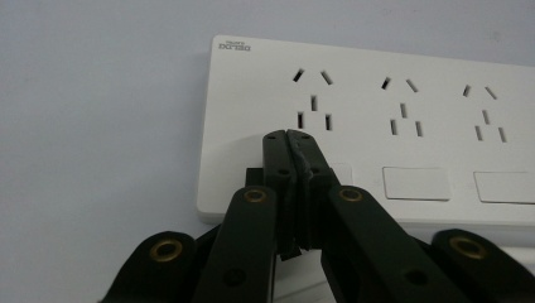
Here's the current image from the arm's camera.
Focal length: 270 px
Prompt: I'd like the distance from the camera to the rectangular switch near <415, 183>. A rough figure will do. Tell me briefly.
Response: The depth of the rectangular switch near <415, 183> is 12cm.

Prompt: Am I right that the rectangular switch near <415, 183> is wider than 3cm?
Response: no

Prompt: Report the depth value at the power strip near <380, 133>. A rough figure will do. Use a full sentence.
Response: The camera is separated from the power strip near <380, 133> by 12cm.

